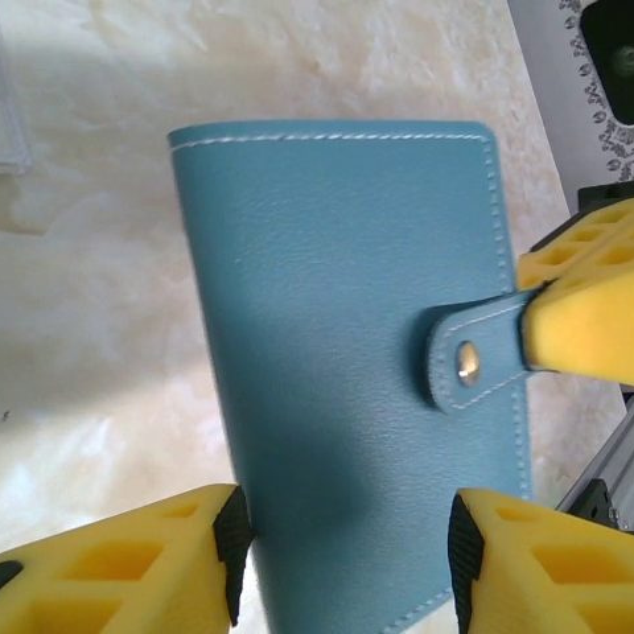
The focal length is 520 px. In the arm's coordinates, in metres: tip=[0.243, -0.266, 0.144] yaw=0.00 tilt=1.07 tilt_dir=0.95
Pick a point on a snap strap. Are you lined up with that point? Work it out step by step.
Snap strap: pixel (472, 354)
Spot straight below the gripper: (322, 510)
Gap right in the picture ≈ 0.026 m
Gap up in the picture ≈ 0.033 m
Picture right, in the arm's axes = (cos(yaw), sin(yaw)) = (cos(0.00), sin(0.00)) = (1.000, 0.000)
Picture up, in the arm's axes = (-sin(yaw), cos(yaw)) = (0.000, 1.000)
Move = gap right × picture right + gap up × picture up = 0.026 × (1.000, 0.000) + 0.033 × (0.000, 1.000) = (0.026, 0.033) m
Target = tip + move = (0.243, -0.266) + (0.026, 0.033) = (0.269, -0.233) m
Length of the move = √(0.026² + 0.033²) = 0.042 m
Lined up (within 0.02 m)? 0.042 ≥ 0.02, so no
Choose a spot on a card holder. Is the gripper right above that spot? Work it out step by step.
Card holder: pixel (340, 304)
Spot straight below the gripper: (322, 510)
Gap right in the picture ≈ -0.007 m, after correcting for the viewing angle (in raw pixels, the point is right of the landing spot)
Gap up in the picture ≈ 0.037 m
Picture right, in the arm's axes = (cos(yaw), sin(yaw)) = (cos(0.00), sin(0.00)) = (1.000, 0.000)
Picture up, in the arm's axes = (-sin(yaw), cos(yaw)) = (0.000, 1.000)
Move = gap right × picture right + gap up × picture up = -0.007 × (1.000, 0.000) + 0.037 × (0.000, 1.000) = (-0.007, 0.037) m
Target = tip + move = (0.243, -0.266) + (-0.007, 0.037) = (0.236, -0.229) m
Length of the move = √((-0.007)² + 0.037²) = 0.038 m
Lined up (within 0.02 m)? 0.038 ≥ 0.02, so no
